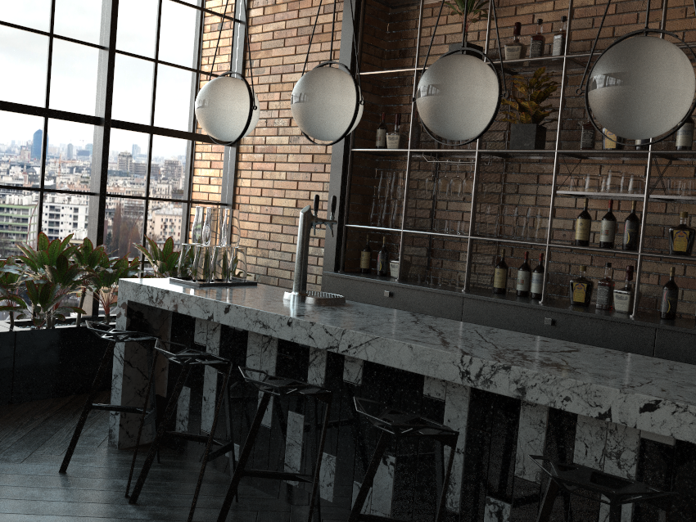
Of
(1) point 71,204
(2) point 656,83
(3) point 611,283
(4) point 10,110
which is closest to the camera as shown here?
(2) point 656,83

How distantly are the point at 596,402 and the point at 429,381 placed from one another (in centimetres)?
79

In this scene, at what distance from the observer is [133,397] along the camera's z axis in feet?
12.9

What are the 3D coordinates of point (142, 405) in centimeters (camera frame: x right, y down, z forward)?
(-111, 78, 399)

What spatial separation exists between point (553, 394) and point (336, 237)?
11.1 feet

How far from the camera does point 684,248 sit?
3.97m

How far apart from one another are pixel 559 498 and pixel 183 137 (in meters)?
4.44

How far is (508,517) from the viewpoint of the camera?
2572mm

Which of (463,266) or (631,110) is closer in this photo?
(631,110)

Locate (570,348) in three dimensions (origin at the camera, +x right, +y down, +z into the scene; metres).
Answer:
(0.86, 0.34, 2.78)

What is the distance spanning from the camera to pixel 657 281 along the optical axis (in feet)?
14.1

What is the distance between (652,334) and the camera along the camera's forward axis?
3.84 meters

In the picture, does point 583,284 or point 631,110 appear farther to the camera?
point 583,284

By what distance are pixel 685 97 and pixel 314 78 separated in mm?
1590

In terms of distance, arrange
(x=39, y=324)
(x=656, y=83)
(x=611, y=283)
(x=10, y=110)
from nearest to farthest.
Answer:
(x=656, y=83)
(x=611, y=283)
(x=39, y=324)
(x=10, y=110)

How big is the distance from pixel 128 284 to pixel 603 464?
2.55 metres

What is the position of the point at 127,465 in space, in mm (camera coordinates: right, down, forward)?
(-1104, 1022, 3696)

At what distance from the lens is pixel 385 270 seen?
540 cm

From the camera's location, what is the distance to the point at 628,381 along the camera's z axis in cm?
223

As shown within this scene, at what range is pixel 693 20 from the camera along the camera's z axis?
4.15 m

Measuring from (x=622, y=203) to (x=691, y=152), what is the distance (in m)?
0.67

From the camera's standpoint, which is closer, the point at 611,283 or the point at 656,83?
the point at 656,83

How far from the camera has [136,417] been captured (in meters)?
3.97
